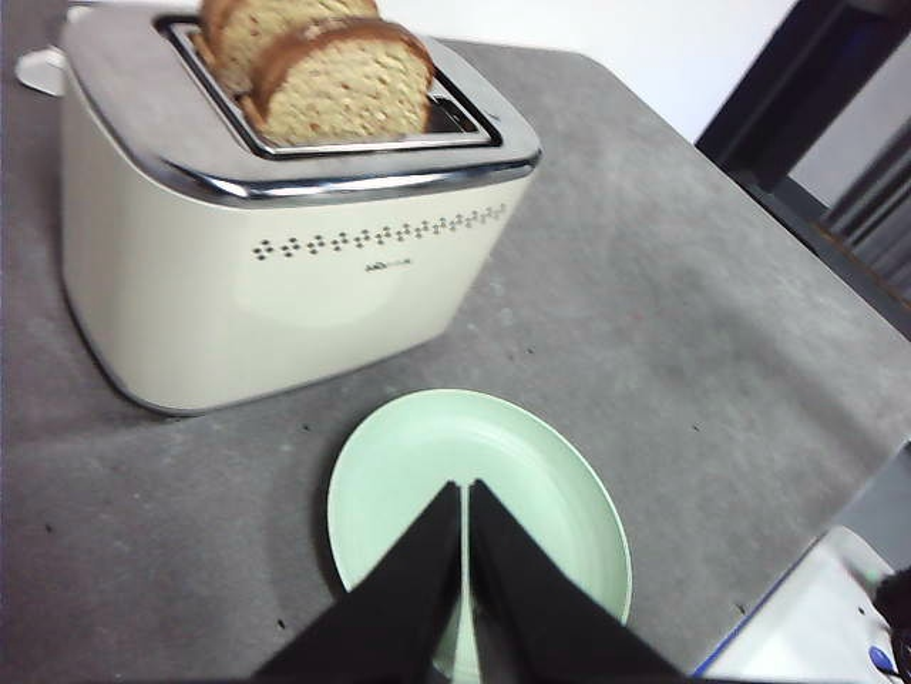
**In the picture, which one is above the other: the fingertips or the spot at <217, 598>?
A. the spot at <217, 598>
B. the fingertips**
B. the fingertips

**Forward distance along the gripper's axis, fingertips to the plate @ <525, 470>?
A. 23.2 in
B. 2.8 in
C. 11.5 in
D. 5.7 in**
C. 11.5 in

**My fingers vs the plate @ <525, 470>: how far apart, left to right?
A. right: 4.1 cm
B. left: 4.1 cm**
A. right: 4.1 cm

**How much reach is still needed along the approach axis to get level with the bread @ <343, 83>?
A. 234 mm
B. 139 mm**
A. 234 mm

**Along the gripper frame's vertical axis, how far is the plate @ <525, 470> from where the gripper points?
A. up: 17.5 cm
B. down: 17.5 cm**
B. down: 17.5 cm

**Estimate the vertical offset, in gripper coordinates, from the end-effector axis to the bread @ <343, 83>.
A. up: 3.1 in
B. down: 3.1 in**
A. up: 3.1 in

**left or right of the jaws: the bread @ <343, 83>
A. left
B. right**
A. left

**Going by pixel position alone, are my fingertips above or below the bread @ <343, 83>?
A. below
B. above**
A. below

